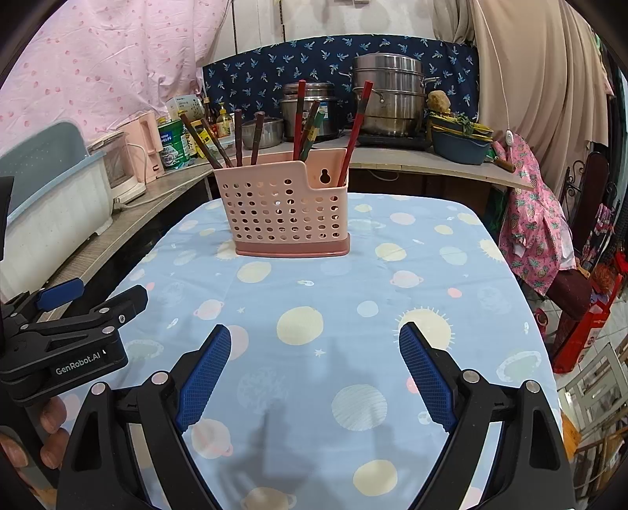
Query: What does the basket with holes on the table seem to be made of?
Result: It seems to be made of plastic.
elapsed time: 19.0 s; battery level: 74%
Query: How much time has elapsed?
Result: The elapsed time is 19.0 s.
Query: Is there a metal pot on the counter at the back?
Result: Yes, there is a shiny metal pot on the back counter.
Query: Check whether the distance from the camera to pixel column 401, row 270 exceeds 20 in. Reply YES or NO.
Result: NO
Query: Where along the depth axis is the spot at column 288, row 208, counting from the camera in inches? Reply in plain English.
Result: The distance between the lens and the spot at column 288, row 208 is 12.8 in.
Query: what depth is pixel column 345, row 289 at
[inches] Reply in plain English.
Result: The camera depth at pixel column 345, row 289 is 12.0 in.
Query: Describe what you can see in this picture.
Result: A gripper with blue pads reaches over a table with a light blue patterned cloth, where a pink basket holds several sticks, with counters, pots and curtains behind it.
